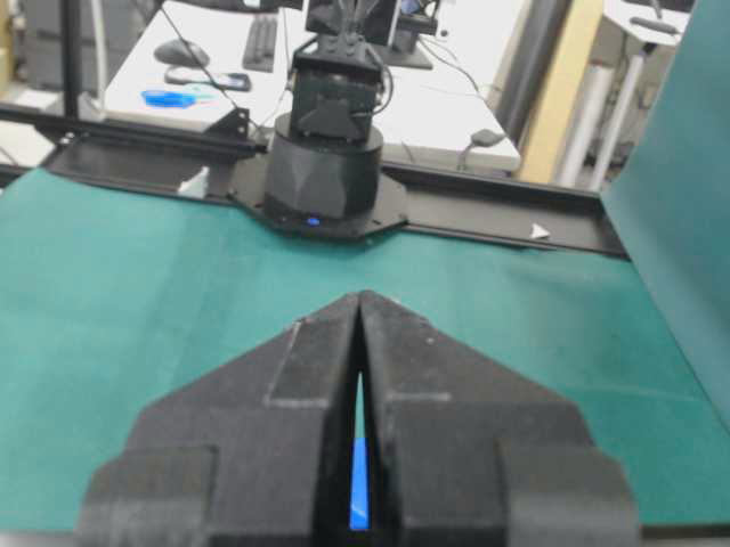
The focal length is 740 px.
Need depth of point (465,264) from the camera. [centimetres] 76.8 cm
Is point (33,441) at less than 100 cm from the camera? Yes
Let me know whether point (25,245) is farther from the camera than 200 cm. No
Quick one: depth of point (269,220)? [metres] 0.742 m
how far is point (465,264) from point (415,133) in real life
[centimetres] 44.2 cm
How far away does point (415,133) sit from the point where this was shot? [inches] 45.4 in
